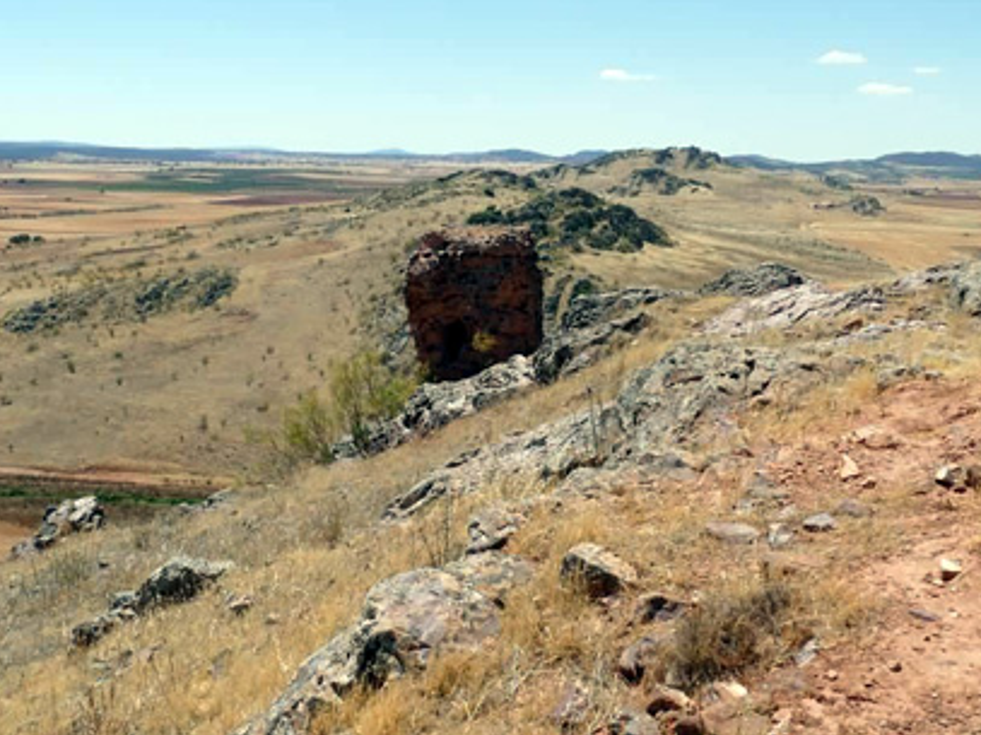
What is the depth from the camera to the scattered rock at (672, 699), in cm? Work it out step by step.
Edges: (645, 708), (693, 701)
True size across the line of sight ≈ 36.4 cm
Size in the image = √((693 − 645)² + (708 − 701)²) = 49 px
Focal length ≈ 900 px
Distance = focal length × true size ÷ size in the image = 900 × 36.4 ÷ 49 = 668.6 cm
